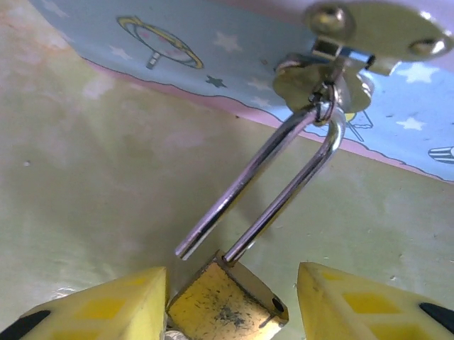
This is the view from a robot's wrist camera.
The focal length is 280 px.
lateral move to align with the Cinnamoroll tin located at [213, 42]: left: 5 millimetres
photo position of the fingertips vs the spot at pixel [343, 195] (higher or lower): lower
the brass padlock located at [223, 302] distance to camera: 82 millimetres
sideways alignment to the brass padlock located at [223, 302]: left: 3 millimetres
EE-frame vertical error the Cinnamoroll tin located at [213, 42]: up: 72 millimetres
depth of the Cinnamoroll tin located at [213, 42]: 62 millimetres
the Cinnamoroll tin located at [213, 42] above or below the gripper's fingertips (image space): above
